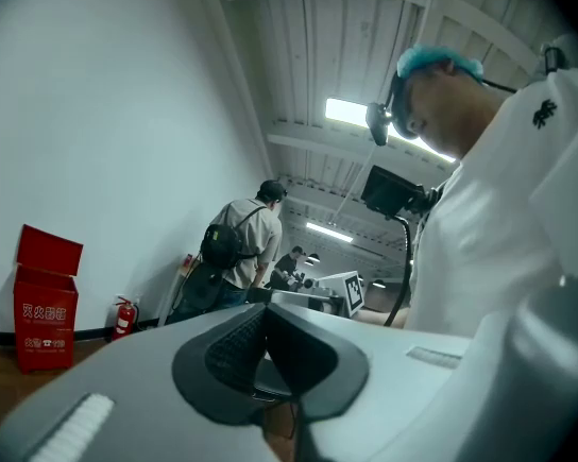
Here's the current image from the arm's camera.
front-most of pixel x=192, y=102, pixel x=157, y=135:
Pixel x=157, y=135
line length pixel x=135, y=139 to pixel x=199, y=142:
0.463 m
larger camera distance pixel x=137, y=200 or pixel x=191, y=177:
Pixel x=191, y=177
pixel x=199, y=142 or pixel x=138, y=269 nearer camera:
Pixel x=138, y=269
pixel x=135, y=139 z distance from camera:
0.540 m
